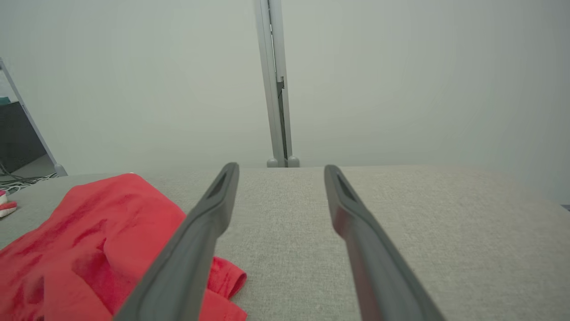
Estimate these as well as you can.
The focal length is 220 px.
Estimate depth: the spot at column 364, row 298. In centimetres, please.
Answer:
6.3
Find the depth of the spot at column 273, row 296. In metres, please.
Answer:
0.199
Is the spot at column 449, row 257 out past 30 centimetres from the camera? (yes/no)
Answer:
no
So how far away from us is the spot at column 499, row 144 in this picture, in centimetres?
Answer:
61.7
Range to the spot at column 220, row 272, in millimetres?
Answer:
210
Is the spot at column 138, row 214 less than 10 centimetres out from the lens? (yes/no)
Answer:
no
